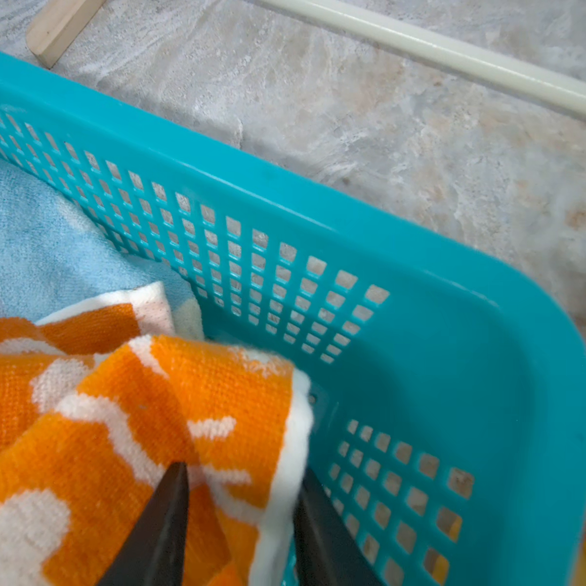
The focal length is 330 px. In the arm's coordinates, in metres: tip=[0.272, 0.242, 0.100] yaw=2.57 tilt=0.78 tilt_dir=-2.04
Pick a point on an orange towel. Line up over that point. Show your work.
Orange towel: pixel (26, 436)
Spot straight below the gripper: (250, 480)
Offset right in the picture ≈ -0.060 m
Offset up in the picture ≈ 0.012 m
Picture right, in the arm's axes = (cos(yaw), sin(yaw)) = (cos(2.57), sin(2.57)) = (-0.841, 0.541)
Picture up, in the arm's axes = (-sin(yaw), cos(yaw)) = (-0.541, -0.841)
Move = offset right · picture right + offset up · picture up = -0.060 · (-0.841, 0.541) + 0.012 · (-0.541, -0.841) = (0.044, -0.043) m
Target = tip + move = (0.272, 0.242) + (0.044, -0.043) = (0.316, 0.199) m
Distance to move = √(0.044² + (-0.043)²) = 0.062 m
Lined up before the move (within 0.02 m)? 0.062 ≥ 0.02, so no
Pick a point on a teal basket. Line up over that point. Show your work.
Teal basket: pixel (443, 357)
Spot straight below the gripper: (250, 480)
Offset right in the picture ≈ 0.063 m
Offset up in the picture ≈ 0.035 m
Picture right, in the arm's axes = (cos(yaw), sin(yaw)) = (cos(2.57), sin(2.57)) = (-0.841, 0.541)
Picture up, in the arm's axes = (-sin(yaw), cos(yaw)) = (-0.541, -0.841)
Move = offset right · picture right + offset up · picture up = 0.063 · (-0.841, 0.541) + 0.035 · (-0.541, -0.841) = (-0.072, 0.005) m
Target = tip + move = (0.272, 0.242) + (-0.072, 0.005) = (0.200, 0.247) m
Distance to move = √((-0.072)² + 0.005²) = 0.072 m
Lined up before the move (within 0.02 m)? 0.072 ≥ 0.02, so no
